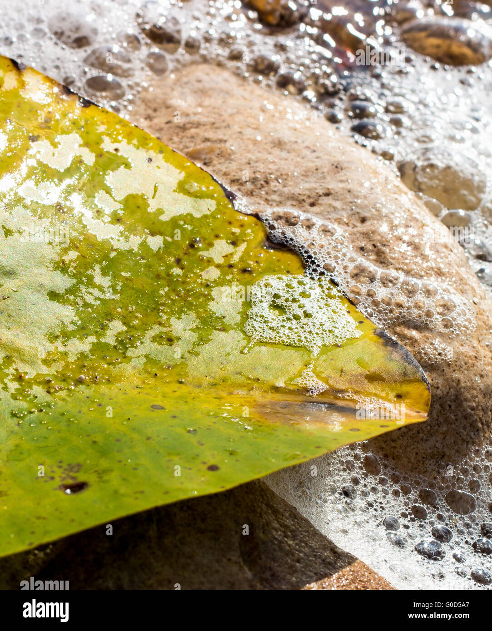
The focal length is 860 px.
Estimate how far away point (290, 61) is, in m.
0.39
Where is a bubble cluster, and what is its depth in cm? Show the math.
Location: (372, 279)
Endpoints: (262, 216), (467, 334)
Size in the image = √((467 - 262)² + (334 - 216)²) = 237 px
Real size ≈ 7.5 cm
Distance = focal length × real size / size in the image = 860 × 7.5 / 237 = 27.2 cm
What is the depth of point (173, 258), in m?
0.24
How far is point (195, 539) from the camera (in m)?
0.22
